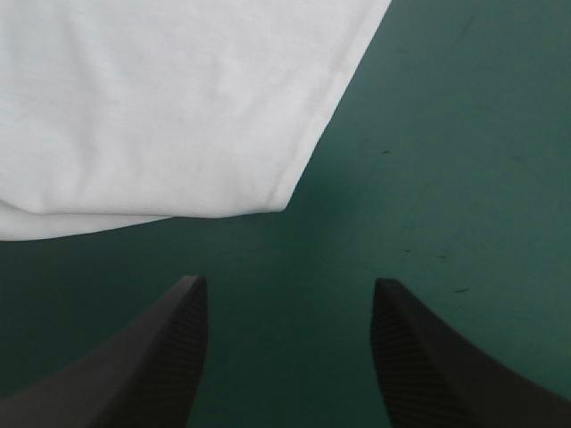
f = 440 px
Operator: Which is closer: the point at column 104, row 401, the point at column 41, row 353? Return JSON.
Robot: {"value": "point at column 104, row 401"}
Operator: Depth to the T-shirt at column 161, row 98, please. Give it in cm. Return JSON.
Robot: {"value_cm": 24.2}
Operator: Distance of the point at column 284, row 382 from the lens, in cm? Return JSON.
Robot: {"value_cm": 26.1}
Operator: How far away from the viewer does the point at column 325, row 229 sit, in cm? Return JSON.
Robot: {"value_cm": 25.2}
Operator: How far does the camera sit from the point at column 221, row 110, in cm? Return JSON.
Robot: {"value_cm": 24.4}
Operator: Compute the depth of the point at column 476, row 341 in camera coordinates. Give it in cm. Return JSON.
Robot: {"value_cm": 25.8}
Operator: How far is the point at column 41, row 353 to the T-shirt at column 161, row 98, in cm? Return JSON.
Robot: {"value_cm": 16.4}
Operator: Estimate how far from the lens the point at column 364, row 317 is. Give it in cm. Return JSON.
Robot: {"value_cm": 25.7}
